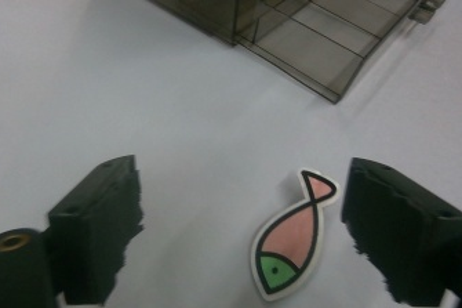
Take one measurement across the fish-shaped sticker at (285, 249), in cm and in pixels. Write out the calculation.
Actual span ≈ 5.5 cm
Endpoints: (260, 293), (327, 178)
Span in the image = √((327 - 260)² + (293 - 178)²) = 133 px
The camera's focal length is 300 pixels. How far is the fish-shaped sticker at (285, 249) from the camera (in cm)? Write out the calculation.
Depth = focal length × actual span / span in the image = 300 × 5.5 / 133 = 12.4 cm
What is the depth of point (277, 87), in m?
0.18
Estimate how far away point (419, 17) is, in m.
0.20
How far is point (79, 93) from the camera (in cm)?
16.5
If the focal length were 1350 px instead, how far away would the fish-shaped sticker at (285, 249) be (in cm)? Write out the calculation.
Depth = focal length × actual span / span in the image = 1350 × 5.5 / 133 = 55.8 cm
